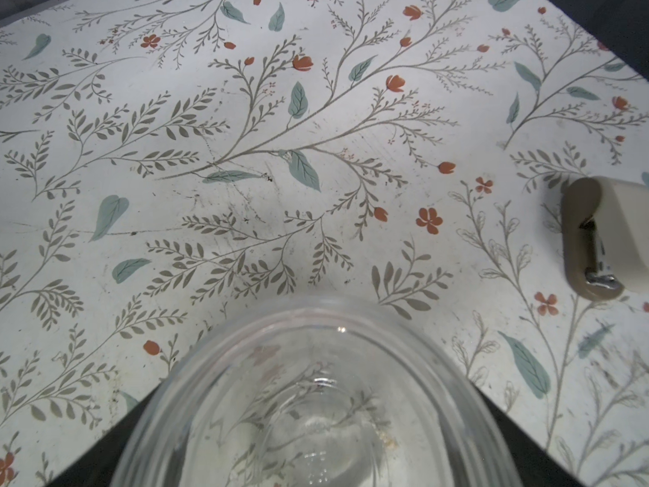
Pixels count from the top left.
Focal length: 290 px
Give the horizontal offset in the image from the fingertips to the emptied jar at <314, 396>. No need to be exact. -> Left by 4 mm.
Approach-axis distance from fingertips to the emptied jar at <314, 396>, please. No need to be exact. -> Roughly 33 mm.
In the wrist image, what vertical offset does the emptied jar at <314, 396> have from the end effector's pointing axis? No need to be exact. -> Down by 49 mm.
